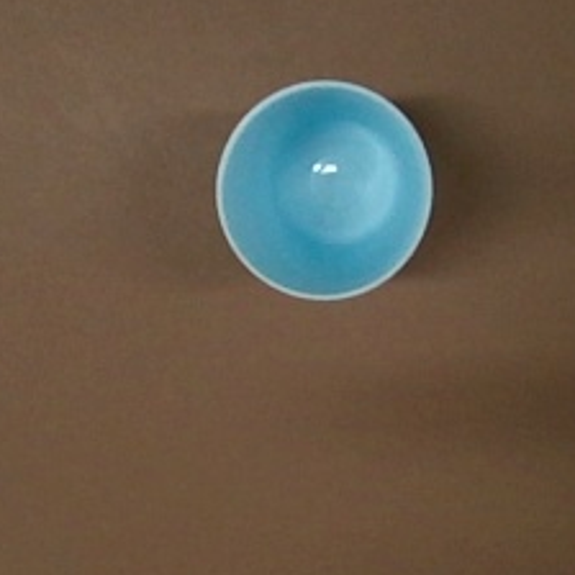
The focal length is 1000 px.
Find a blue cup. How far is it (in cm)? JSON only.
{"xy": [322, 173], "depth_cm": 42.5}
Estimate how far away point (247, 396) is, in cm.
45.8
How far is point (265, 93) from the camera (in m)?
0.43
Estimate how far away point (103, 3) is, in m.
0.43
